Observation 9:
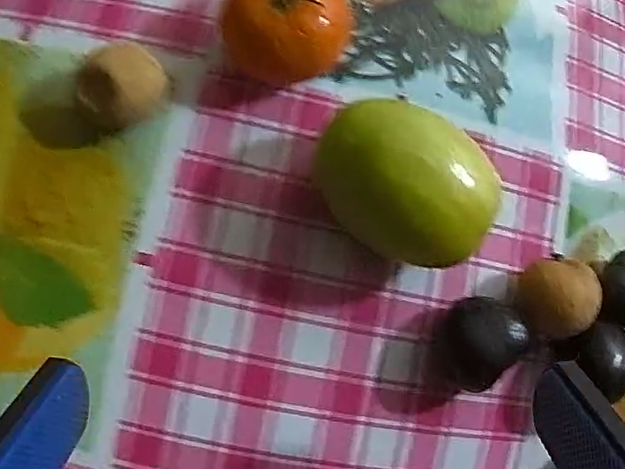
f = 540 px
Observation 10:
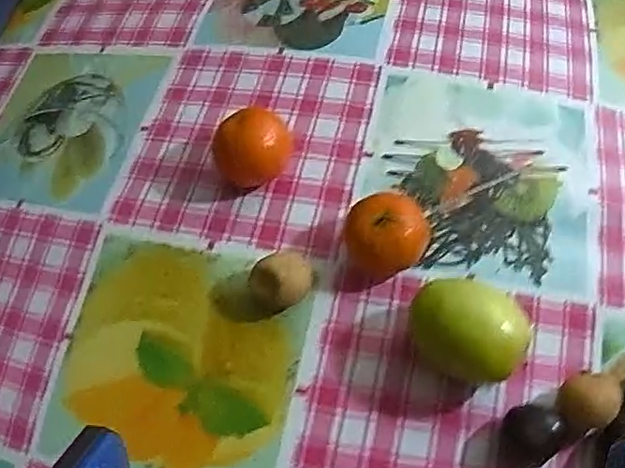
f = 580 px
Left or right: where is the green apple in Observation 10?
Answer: right
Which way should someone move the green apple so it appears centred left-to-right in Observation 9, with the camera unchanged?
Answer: left
